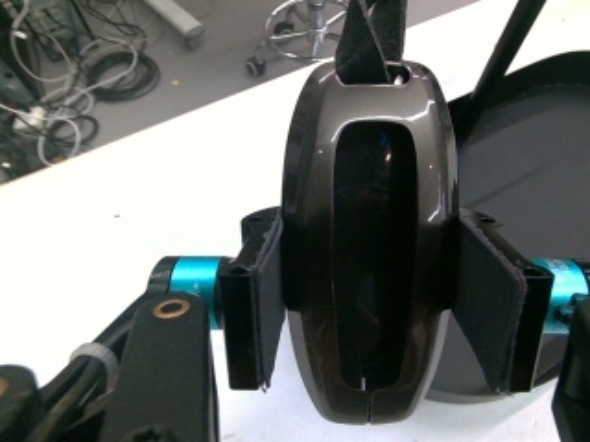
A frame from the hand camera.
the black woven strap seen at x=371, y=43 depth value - 0.07 metres
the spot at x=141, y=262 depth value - 0.24 metres
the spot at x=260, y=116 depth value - 0.32 metres
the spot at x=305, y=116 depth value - 0.08 metres
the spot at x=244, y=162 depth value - 0.27 metres
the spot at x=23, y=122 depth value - 1.20 metres
